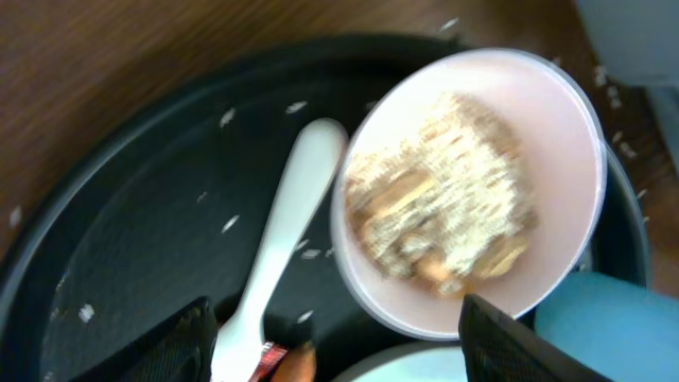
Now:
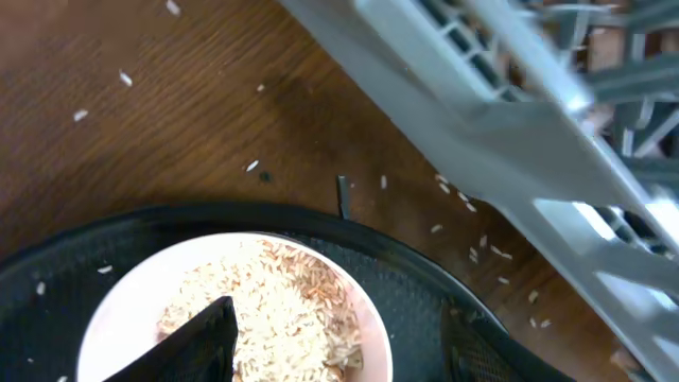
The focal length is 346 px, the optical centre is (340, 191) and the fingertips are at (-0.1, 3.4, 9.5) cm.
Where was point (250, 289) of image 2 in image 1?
[451, 139]
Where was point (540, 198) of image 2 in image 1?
out of view
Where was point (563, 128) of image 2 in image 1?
out of view
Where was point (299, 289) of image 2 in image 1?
[494, 145]
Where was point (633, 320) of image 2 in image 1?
out of view
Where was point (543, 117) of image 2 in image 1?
out of view
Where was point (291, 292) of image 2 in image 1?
[486, 147]
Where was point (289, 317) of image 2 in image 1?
[484, 170]
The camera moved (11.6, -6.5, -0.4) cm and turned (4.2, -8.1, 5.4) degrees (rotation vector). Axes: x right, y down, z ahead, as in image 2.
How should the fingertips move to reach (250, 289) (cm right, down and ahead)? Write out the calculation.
Match in image 1: (451, 139)
Lens distortion: small
Without the rotation = (451, 139) rotated by (-4.2, 8.1, -5.4) degrees = (502, 149)
Parallax in x = 502 - 250 = 252 px
Pixels from centre = 502 - 340 = 162 px
Depth = (focal length × move right - pixels from centre × move ahead) / parallax = (346 × 11.6 - 162 × (-0.4)) / 252 = (4013.6 - (-64.8)) / 252 = 4078.4 / 252 = 16.2 cm
Right of the camera = (x - centre x) × depth / focal length = (250 - 340) × 16.2 / 346 = -4.2 cm
Down from the camera = (y - centre y) × depth / focal length = (289 - 191) × 16.2 / 346 = 4.6 cm
From the fingertips = (right, down, depth) - fingertips = (-4.2, 4.6, 16.2) - (-0.1, 3.4, 9.5) = (-4.1, 1.2, 6.7) cm
Between the fingers? no
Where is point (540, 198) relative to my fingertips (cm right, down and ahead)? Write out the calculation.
Match in image 1: out of view, so can't triangulate
Depth ≈ 12.0 cm
Right of the camera = (x - centre x) × depth / focal length = (540 - 340) × 12.0 / 346 = 6.9 cm
Down from the camera = (y - centre y) × depth / focal length = (198 - 191) × 12.0 / 346 = 0.2 cm
From the fingertips = (right, down, depth) - fingertips = (6.9, 0.2, 12.0) - (-0.1, 3.4, 9.5) = (7.0, -3.2, 2.5) cm
Between the fingers? no
